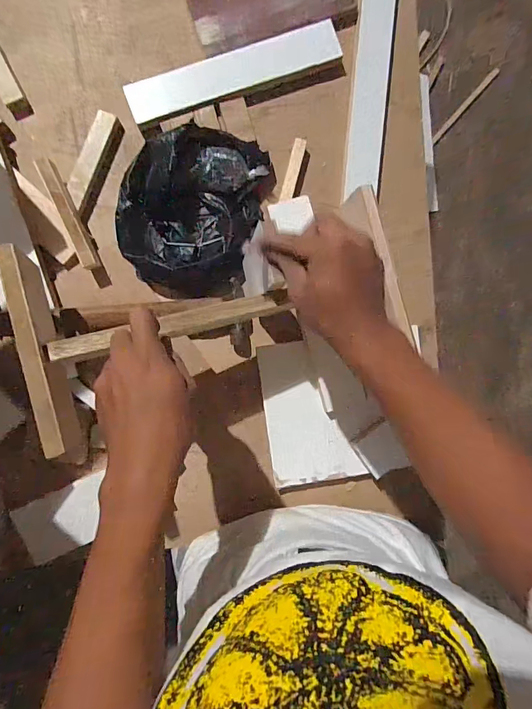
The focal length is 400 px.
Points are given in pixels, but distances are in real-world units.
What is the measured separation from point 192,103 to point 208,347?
1.072 feet

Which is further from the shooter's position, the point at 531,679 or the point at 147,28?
the point at 147,28

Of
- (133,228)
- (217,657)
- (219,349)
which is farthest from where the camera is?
(219,349)

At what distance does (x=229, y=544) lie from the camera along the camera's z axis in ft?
1.679

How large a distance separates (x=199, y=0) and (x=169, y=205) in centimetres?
27.0

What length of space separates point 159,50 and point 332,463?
24.37 inches

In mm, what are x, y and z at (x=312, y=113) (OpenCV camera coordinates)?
(66, -339, 563)

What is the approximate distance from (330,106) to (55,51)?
1.222ft

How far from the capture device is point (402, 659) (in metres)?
0.278

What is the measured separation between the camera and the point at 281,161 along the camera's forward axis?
1.851 feet

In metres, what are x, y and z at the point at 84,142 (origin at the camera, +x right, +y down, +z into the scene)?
(-0.245, -0.285, 0.538)

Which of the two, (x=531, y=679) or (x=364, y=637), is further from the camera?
(x=364, y=637)

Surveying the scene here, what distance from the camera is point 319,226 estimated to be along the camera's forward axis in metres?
0.365

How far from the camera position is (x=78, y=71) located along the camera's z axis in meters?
0.531

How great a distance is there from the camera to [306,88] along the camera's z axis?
55.9 centimetres

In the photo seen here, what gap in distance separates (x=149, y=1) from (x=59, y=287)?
0.399 metres

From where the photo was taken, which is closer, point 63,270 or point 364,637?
point 364,637

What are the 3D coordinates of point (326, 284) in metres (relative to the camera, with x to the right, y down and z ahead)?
(0.051, -0.060, 0.341)

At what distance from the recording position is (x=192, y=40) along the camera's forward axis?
537 mm

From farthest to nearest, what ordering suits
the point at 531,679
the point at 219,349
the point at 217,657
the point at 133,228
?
the point at 219,349 > the point at 133,228 > the point at 217,657 > the point at 531,679

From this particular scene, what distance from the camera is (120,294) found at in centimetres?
54.0

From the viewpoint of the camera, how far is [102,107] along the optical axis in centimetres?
54.1

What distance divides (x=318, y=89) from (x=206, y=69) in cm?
15.5
